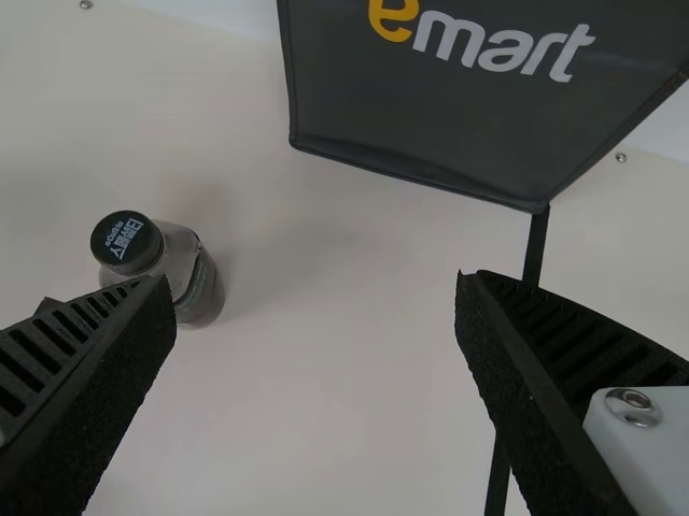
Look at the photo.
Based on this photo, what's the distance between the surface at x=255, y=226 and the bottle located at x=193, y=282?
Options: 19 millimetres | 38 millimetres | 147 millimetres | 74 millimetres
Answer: 147 millimetres
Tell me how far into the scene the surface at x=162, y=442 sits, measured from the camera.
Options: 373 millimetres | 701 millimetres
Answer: 373 millimetres
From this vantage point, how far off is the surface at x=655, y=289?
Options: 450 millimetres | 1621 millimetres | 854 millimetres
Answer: 450 millimetres
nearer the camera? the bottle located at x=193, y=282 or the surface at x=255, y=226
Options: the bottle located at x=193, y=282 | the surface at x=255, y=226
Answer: the bottle located at x=193, y=282
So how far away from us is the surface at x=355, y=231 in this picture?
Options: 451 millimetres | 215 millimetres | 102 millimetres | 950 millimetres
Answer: 451 millimetres
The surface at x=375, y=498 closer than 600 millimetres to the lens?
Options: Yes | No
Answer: Yes
